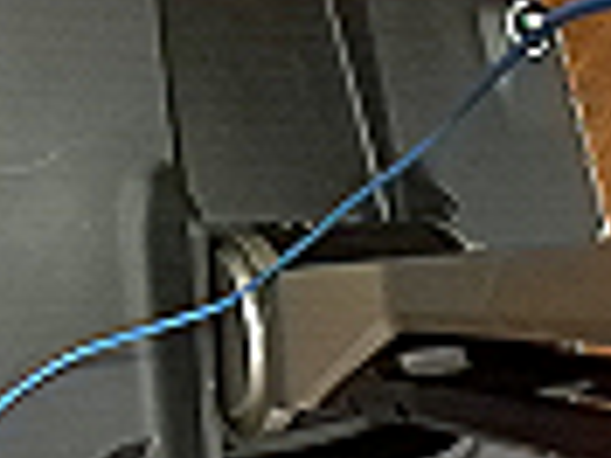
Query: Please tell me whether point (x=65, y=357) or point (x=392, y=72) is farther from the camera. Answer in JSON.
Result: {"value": "point (x=392, y=72)"}
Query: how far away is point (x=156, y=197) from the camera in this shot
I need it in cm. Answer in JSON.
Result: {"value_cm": 41.6}
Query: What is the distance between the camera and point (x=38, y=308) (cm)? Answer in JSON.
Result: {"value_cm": 37.6}
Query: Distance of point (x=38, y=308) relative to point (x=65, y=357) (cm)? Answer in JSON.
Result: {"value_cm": 3.7}
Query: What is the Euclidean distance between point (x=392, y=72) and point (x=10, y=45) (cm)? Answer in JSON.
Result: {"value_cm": 30.7}
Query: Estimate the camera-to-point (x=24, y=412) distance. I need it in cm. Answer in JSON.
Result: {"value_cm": 36.1}
